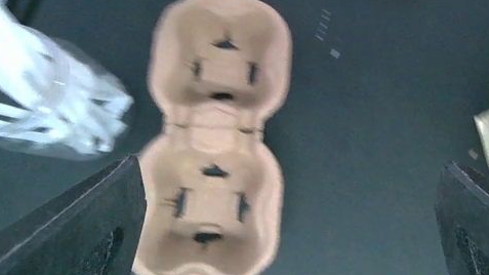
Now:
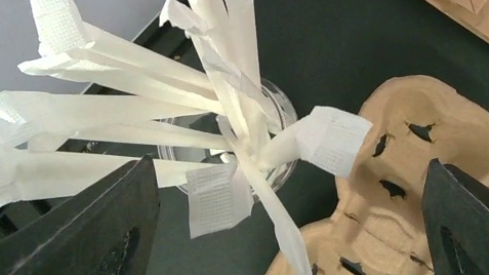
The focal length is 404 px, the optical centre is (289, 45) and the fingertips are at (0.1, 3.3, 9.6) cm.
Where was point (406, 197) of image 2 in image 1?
[232, 97]
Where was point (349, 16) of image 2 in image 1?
out of view
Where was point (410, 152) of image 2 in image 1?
[226, 64]
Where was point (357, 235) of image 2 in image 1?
[191, 134]
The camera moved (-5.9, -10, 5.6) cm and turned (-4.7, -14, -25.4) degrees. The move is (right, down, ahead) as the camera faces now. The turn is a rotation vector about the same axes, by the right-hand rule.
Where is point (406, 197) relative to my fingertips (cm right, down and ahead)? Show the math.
In image 1: (232, 97)
Lens distortion: small
With the camera's turn undone = (232, 97) rotated by (4.7, 14, 25.4) degrees = (319, 57)
Parallax in y = 57 - 197 = -140 px
Pixels from centre = 57 - 45 = 12 px
Depth = (focal length × move down - pixels from centre × move ahead) / parallax = (404 × (-10) - 12 × 5.6) / (-140) = (-4040 - 67.2) / (-140) = -4107.2 / (-140) = 29.3 cm
Right of the camera ≈ 8.6 cm
Down from the camera ≈ 11.2 cm
From the fingertips = (right, down, depth) - fingertips = (8.6, 11.2, 29.3) - (0.1, 3.3, 9.6) = (8.5, 7.9, 19.7) cm
Would the fingertips close on that exact spot? no
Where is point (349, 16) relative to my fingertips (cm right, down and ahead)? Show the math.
In image 1: out of view, so can't triangulate
Depth by eye ≈ 33.7 cm
Right of the camera = (x - centre x) × depth / focal length = (349 - 289) × 33.7 / 404 = 5.0 cm
Down from the camera = (y - centre y) × depth / focal length = (16 - 45) × 33.7 / 404 = -2.4 cm
From the fingertips = (right, down, depth) - fingertips = (5.0, -2.4, 33.7) - (0.1, 3.3, 9.6) = (4.9, -5.7, 24.1) cm
Would the fingertips close on that exact spot? no
